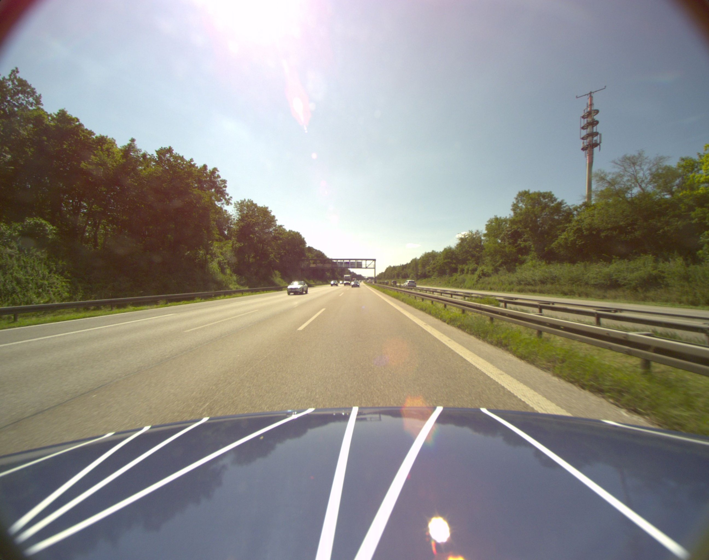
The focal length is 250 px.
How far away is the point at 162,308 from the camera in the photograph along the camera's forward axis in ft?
55.5

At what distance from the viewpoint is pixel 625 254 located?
95.5 feet

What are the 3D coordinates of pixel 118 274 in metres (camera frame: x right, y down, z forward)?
(-19.09, -0.66, 20.05)

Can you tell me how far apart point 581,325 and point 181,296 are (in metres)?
24.3

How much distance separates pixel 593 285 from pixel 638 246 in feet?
22.4

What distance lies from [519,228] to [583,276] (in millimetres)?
22913

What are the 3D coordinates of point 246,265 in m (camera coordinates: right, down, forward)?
(-21.00, -3.40, 48.01)

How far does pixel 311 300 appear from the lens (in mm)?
20948

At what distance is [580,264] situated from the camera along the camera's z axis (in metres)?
30.6

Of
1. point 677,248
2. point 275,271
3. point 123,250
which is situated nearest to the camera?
point 123,250

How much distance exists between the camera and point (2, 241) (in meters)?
15.0

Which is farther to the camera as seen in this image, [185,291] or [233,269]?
[233,269]

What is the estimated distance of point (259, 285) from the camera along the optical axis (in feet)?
139

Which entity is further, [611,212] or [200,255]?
[200,255]

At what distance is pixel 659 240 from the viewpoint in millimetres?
25145

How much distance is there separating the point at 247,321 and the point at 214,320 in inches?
71.5

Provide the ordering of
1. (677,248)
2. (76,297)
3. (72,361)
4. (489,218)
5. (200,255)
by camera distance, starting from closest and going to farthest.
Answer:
(72,361)
(76,297)
(677,248)
(200,255)
(489,218)

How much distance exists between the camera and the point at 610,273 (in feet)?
85.4

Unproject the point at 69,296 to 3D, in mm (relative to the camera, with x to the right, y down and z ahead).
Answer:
(-17235, 838, 14986)

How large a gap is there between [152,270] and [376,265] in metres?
57.9

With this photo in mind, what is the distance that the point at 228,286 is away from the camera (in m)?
32.6

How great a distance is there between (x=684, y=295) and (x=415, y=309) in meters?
23.9

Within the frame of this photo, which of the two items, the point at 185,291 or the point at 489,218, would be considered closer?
the point at 185,291
